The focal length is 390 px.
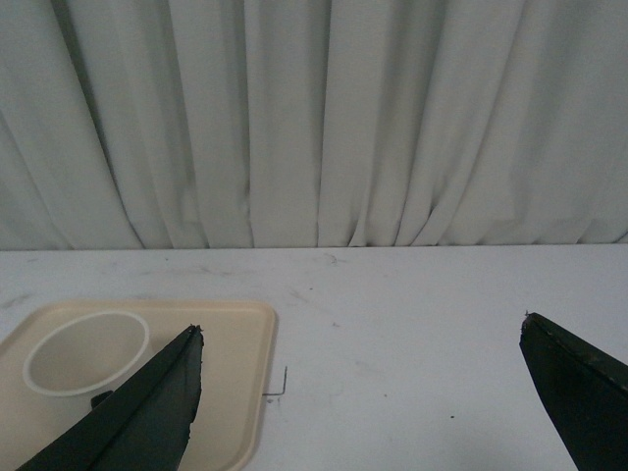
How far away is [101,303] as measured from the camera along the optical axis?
1.698 feet

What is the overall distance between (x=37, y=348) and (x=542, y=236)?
2.253 ft

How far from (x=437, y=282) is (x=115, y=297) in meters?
0.451

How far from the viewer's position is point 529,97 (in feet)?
1.615

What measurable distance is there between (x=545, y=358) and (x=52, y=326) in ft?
1.839

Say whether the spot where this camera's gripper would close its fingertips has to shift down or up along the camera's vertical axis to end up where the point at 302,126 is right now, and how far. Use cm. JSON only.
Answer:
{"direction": "up", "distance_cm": 16.7}

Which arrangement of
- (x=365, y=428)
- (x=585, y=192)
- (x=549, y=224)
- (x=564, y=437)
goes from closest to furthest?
(x=564, y=437), (x=365, y=428), (x=585, y=192), (x=549, y=224)

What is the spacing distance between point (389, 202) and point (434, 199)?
0.068m

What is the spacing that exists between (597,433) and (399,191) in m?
0.511

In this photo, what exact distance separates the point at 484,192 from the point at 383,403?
0.345 metres

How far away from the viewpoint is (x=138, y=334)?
14.35 inches

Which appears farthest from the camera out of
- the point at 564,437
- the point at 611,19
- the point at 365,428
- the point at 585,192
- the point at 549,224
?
the point at 549,224

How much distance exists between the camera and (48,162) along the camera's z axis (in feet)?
1.742

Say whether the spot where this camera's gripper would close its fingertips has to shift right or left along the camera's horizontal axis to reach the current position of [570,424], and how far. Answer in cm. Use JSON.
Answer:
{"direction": "right", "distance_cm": 4.6}

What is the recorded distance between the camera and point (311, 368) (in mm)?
425

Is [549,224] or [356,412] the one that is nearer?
[356,412]

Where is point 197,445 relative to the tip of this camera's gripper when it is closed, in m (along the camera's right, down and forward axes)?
(-0.112, 0.161, 0.246)

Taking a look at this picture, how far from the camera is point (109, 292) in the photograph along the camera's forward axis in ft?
1.794

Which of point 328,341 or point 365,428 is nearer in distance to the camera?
point 365,428

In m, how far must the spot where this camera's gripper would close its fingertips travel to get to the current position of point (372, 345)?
0.372

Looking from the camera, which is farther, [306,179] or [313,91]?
[306,179]

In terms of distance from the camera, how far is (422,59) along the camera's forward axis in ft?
1.529

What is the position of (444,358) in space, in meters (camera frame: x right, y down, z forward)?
(0.146, 0.132, 0.435)

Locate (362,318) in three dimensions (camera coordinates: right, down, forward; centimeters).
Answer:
(6.1, 9.9, 49.4)

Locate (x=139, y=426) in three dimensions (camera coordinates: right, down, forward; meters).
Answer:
(-0.034, 0.036, 0.075)

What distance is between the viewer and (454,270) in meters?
0.584

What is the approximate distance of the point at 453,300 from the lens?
1.715ft
